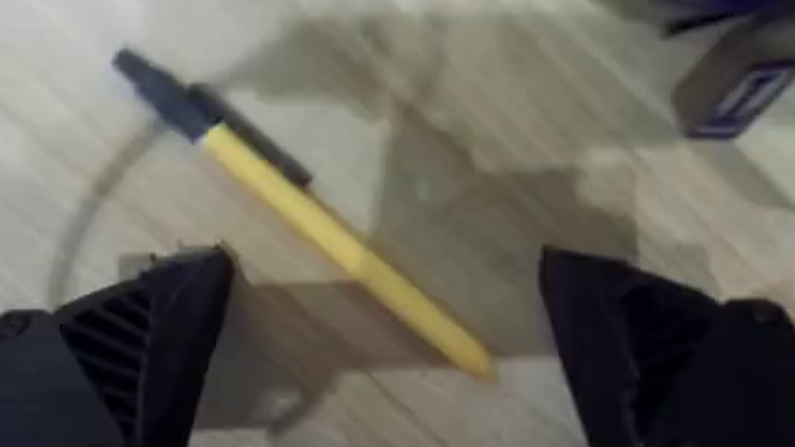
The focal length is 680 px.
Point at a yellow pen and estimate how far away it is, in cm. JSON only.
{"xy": [188, 107], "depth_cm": 19.3}
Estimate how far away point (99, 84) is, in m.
0.200
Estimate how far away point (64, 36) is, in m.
0.198
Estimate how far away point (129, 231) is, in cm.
20.7
